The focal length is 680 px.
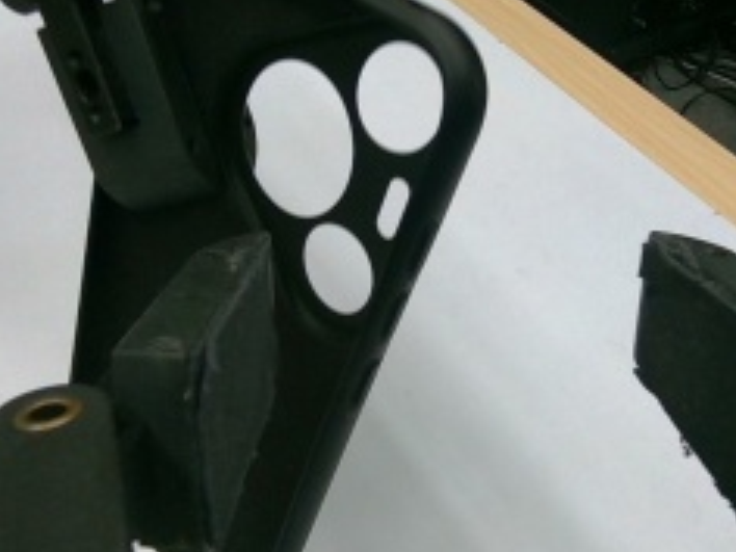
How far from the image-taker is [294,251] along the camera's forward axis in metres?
0.131

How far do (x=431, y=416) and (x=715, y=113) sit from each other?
1693 millimetres

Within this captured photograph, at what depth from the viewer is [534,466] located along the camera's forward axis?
0.274 m

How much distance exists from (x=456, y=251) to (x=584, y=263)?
6.9 centimetres

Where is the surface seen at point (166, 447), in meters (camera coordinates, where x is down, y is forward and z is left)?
(0.017, 0.070, 0.020)

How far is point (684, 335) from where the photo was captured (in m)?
0.084

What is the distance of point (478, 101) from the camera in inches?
3.84

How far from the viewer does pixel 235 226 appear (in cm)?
13.6

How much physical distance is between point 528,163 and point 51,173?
0.261m

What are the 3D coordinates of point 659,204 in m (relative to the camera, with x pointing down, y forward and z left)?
(-0.043, 0.392, -0.173)

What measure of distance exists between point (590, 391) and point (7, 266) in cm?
26.3

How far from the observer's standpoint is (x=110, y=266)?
15.5 centimetres

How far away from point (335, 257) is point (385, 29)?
23.1 cm

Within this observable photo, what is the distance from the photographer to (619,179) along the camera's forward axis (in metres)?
0.401

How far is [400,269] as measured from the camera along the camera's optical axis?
0.113 metres

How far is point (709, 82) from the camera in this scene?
174.8cm

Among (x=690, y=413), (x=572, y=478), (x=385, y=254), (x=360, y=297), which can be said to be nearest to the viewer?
(x=690, y=413)

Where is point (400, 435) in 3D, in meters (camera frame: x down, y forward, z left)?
(0.063, 0.275, -0.013)

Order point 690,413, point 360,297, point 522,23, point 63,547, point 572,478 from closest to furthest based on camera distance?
point 63,547 < point 690,413 < point 572,478 < point 360,297 < point 522,23

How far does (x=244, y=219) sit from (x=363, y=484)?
6.16 inches

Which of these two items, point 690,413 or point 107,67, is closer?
point 690,413

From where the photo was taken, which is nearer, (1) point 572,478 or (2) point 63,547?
(2) point 63,547

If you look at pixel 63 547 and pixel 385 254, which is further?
pixel 385 254
